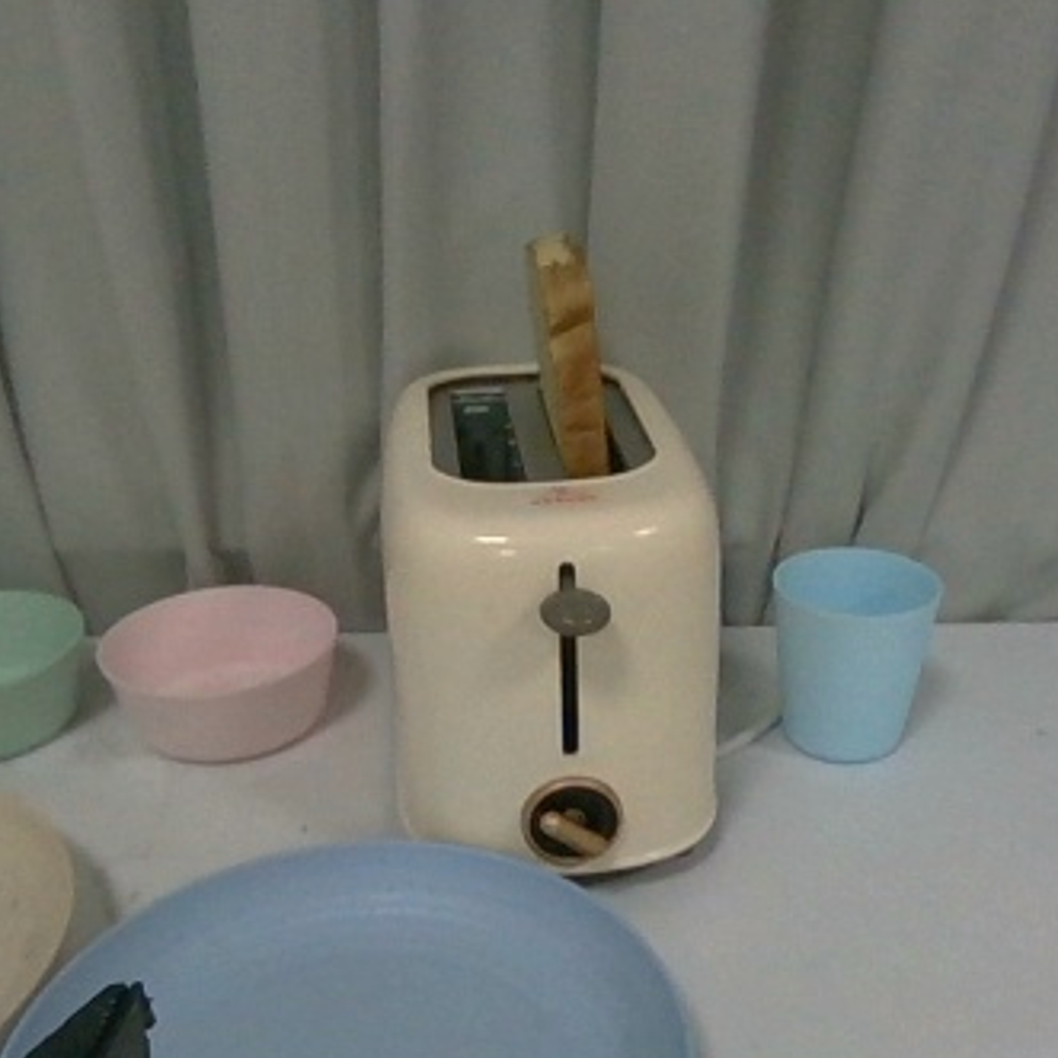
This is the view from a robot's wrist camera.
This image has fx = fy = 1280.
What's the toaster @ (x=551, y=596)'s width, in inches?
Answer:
I'd estimate 4.9 in.
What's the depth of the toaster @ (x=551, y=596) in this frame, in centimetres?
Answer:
Somewhere near 44.5 cm.
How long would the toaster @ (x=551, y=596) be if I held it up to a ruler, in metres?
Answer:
I'd put the toaster @ (x=551, y=596) at 0.181 m.
